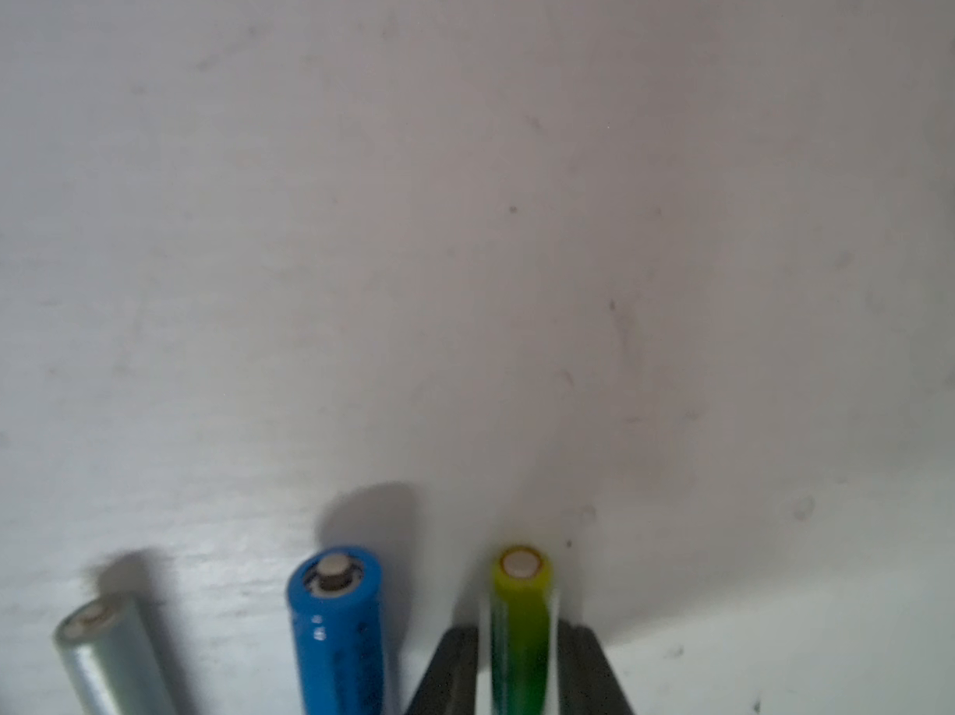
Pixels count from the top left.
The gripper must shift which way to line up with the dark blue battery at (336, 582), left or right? left
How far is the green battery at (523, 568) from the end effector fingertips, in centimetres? 2cm
